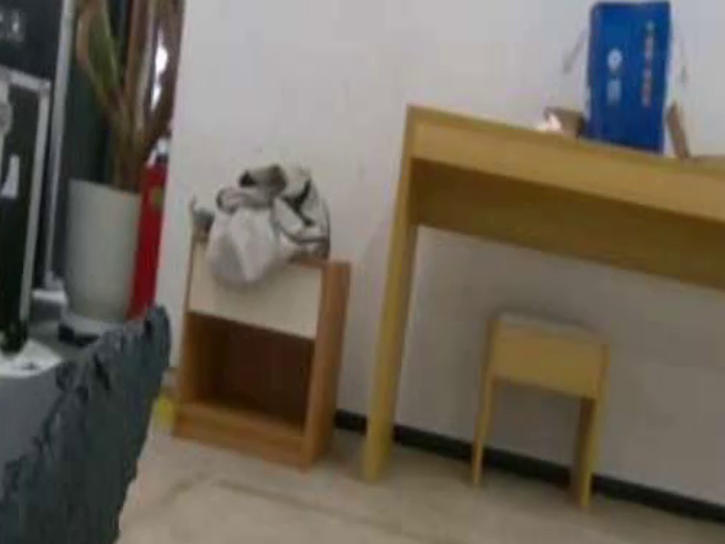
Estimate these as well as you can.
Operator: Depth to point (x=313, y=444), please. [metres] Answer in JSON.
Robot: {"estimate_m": 1.94}
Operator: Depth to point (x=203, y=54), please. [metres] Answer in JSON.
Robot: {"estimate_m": 2.51}
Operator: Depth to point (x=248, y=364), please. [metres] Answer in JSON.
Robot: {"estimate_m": 2.17}
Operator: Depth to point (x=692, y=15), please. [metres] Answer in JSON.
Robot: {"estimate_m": 2.14}
